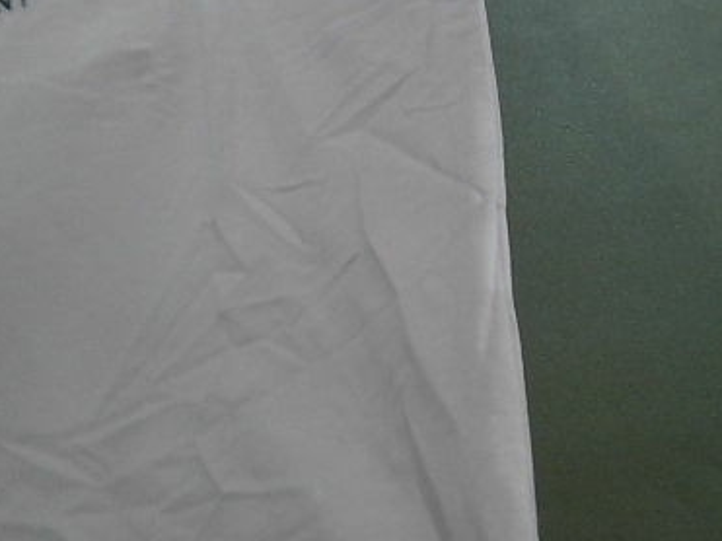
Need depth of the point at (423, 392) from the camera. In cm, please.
About 27.4cm from the camera.

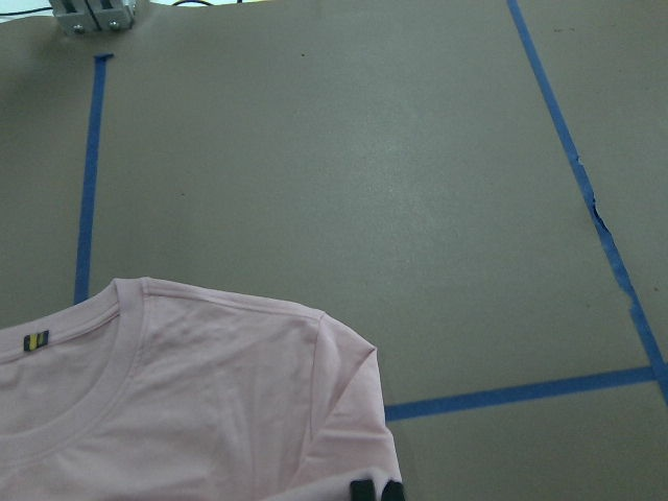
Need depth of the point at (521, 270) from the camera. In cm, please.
About 36.3cm from the camera.

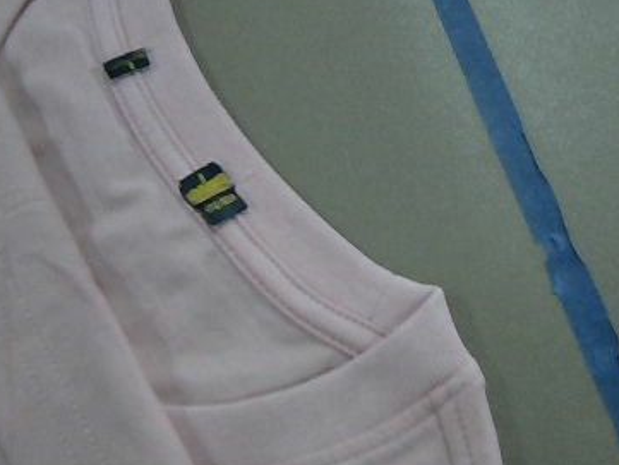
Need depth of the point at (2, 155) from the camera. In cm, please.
About 22.6cm from the camera.

